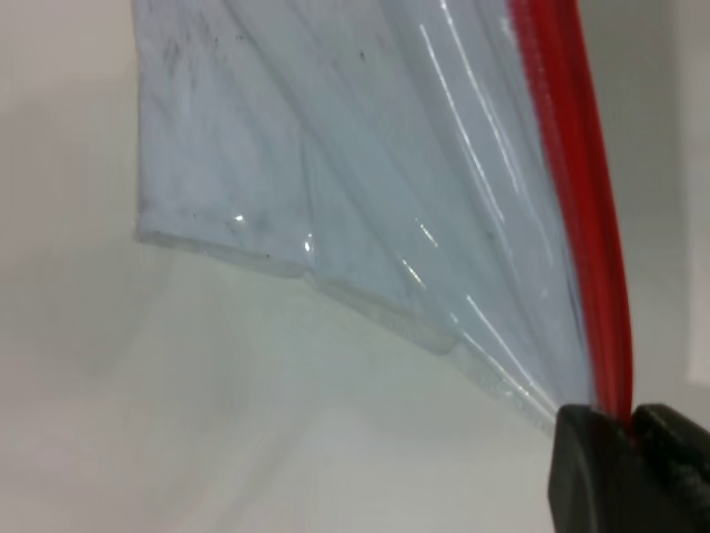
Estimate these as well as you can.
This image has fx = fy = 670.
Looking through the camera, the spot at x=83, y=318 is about 28.3 cm away.
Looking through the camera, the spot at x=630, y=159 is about 18.8 cm away.
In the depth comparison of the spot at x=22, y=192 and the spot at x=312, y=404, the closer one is the spot at x=312, y=404.
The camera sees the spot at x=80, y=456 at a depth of 27.9 cm.
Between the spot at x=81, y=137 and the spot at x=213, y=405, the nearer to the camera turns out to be the spot at x=213, y=405.
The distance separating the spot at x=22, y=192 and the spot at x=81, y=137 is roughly 4.1 cm.
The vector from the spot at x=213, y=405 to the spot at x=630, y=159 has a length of 16.3 cm.
